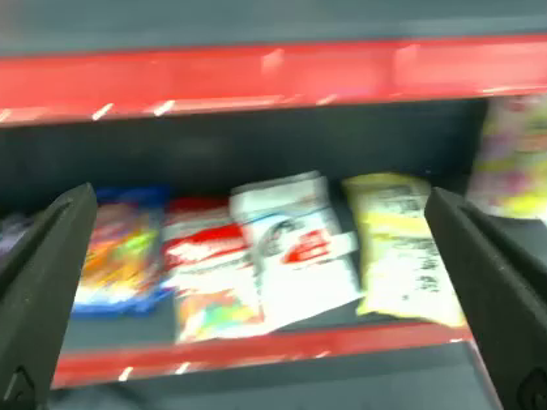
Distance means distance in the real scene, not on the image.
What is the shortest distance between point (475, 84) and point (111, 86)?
0.832 ft

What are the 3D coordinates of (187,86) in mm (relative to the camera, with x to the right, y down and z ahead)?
(-59, -79, 288)

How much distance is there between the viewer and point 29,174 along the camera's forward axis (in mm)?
679

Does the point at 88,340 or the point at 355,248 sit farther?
the point at 355,248

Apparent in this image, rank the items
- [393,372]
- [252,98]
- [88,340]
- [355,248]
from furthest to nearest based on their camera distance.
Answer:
[393,372]
[355,248]
[88,340]
[252,98]

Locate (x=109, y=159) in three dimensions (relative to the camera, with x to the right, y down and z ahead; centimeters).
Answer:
(-27.1, -7.4, 68.9)

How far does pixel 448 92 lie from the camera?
318mm

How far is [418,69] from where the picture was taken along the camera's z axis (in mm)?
312

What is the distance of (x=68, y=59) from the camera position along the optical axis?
0.883 feet

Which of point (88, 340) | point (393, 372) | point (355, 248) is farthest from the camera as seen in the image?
point (393, 372)

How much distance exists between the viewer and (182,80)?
286 millimetres

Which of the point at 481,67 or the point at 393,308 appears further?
the point at 393,308

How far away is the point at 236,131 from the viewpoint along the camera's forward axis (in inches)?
27.50

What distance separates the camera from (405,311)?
2.005 ft

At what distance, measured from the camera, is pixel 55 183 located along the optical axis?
2.291ft

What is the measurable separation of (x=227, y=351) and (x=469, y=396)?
0.64 m

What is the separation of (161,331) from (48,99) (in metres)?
0.39

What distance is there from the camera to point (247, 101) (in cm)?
29.6

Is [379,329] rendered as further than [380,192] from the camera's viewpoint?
No

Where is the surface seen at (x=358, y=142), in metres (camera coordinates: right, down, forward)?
(0.143, -0.105, 0.762)

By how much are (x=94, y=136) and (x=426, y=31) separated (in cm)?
51.6

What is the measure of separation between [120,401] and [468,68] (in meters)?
0.89

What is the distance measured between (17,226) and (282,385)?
0.62 metres
